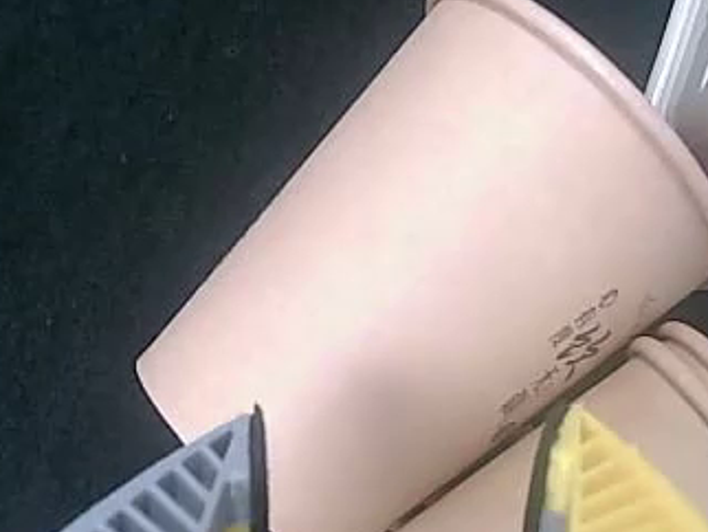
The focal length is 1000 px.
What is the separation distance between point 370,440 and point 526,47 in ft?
0.222

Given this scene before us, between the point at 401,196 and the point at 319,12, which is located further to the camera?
the point at 319,12

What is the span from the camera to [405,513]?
17.3 cm

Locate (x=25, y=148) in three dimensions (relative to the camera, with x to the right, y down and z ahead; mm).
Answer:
(-71, -25, 217)

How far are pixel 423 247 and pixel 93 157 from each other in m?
0.092

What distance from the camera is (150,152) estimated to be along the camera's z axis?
0.719ft

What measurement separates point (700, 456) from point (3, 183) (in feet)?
0.496

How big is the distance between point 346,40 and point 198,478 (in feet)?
0.438

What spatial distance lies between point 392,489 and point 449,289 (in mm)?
35

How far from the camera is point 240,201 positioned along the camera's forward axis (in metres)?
0.219

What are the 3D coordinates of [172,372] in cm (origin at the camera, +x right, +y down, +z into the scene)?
(-3.1, 1.8, 17.0)

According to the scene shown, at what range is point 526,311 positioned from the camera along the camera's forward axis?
0.521 feet

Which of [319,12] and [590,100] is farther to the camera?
[319,12]

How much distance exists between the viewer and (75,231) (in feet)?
0.706

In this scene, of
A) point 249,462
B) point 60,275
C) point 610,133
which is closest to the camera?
point 249,462

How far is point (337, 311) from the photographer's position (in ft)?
0.528

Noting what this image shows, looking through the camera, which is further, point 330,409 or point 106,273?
point 106,273

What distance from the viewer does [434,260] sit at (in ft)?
0.520

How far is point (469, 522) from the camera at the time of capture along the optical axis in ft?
0.515

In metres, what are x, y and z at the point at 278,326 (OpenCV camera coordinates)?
(-0.012, 0.010, 0.164)

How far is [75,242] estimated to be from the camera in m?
0.215

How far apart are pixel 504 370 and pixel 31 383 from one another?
10.4cm

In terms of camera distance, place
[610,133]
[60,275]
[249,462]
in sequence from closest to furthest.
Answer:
[249,462] → [610,133] → [60,275]
